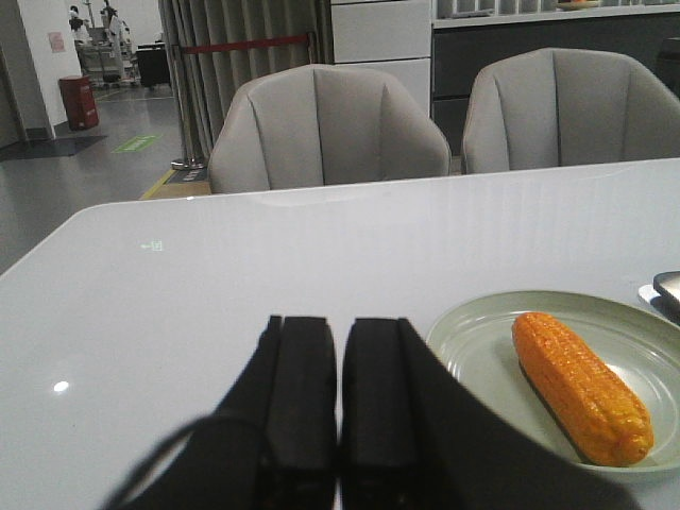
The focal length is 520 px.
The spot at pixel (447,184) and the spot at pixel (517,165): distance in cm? 40.2
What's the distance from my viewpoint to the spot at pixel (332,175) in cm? 118.4
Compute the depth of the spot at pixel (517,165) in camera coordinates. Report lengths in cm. 118.1
